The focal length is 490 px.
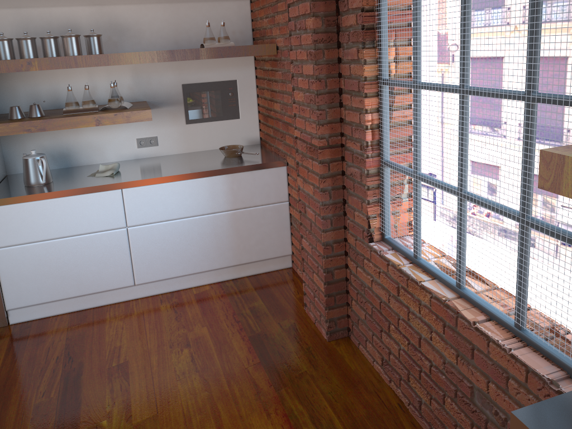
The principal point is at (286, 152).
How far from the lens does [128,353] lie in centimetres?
287

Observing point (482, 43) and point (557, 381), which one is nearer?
point (557, 381)

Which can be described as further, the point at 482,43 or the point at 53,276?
the point at 482,43

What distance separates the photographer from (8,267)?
3164 mm

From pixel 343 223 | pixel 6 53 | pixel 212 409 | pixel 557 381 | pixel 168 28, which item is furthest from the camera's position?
pixel 168 28

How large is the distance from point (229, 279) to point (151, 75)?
1.71m

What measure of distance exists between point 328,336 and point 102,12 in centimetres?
282

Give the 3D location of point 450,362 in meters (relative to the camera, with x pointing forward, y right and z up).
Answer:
(1.94, 0.65, -0.83)

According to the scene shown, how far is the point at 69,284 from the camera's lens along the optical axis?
10.8ft

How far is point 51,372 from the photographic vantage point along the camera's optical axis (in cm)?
273

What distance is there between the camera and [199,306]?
11.0ft

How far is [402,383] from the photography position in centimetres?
232

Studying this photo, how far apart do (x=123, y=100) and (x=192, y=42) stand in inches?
30.1

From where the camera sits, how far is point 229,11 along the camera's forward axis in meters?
4.00

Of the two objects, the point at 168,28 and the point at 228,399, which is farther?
the point at 168,28

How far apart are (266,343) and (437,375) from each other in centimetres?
115

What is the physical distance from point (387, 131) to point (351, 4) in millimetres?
631

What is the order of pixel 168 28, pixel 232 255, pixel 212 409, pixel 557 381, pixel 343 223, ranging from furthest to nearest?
pixel 168 28 → pixel 232 255 → pixel 343 223 → pixel 212 409 → pixel 557 381

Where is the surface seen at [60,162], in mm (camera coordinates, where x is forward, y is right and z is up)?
(3813, -1748, -74)

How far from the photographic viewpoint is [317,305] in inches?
117

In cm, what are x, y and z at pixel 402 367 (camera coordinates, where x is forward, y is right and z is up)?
(231, 55, -101)

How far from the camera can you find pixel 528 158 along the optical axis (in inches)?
59.9

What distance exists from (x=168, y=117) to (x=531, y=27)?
3.07m
